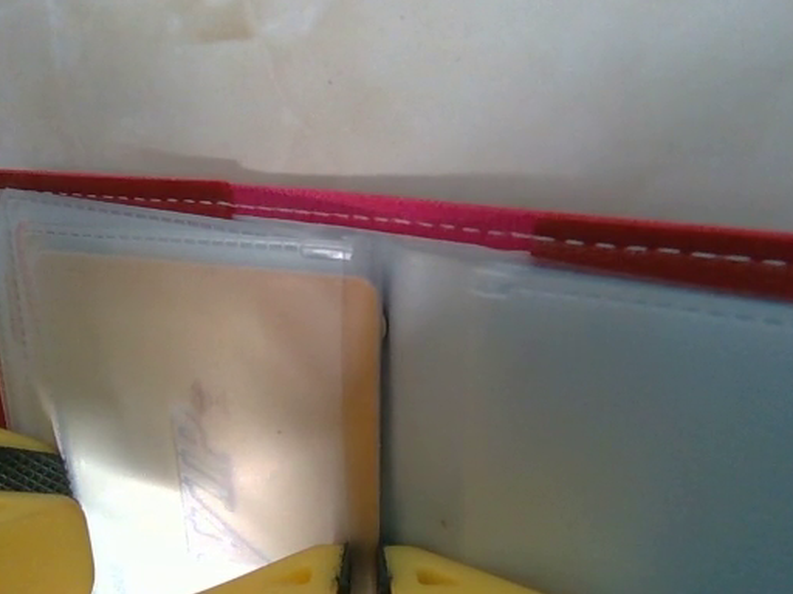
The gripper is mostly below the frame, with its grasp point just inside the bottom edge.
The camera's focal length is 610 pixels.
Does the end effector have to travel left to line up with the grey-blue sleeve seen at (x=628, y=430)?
No.

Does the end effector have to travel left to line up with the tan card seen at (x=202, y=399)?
Yes.

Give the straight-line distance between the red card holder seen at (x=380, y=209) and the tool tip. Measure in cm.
5.5 cm.

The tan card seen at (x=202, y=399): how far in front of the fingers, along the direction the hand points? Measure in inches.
0.5 in.

